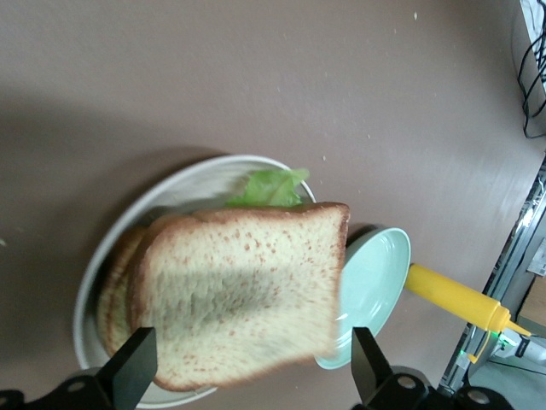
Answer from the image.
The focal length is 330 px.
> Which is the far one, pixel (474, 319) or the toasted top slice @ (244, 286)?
The more distant is pixel (474, 319).
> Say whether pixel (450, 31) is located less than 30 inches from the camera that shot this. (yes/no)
Yes.
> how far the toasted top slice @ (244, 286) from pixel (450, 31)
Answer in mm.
I get 396 millimetres.
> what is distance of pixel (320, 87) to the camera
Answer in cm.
27.8 centimetres or so.
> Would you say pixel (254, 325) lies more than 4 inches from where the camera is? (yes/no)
Yes.
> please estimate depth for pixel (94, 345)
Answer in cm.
Depth: 20.5 centimetres.
